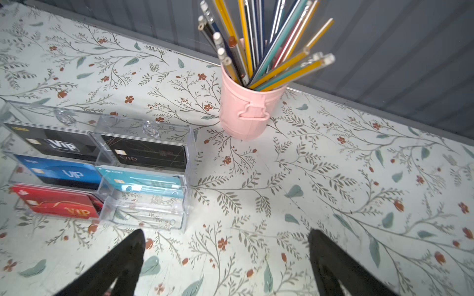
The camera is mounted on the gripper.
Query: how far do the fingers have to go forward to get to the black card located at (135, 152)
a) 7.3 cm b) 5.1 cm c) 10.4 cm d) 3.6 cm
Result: c) 10.4 cm
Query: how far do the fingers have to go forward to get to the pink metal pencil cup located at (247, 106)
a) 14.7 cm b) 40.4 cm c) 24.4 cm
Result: a) 14.7 cm
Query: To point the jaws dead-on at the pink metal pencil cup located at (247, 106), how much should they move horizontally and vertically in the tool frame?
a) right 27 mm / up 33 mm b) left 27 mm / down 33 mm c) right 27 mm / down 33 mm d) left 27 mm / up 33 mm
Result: a) right 27 mm / up 33 mm
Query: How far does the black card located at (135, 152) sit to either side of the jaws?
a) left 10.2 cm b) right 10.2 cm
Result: a) left 10.2 cm
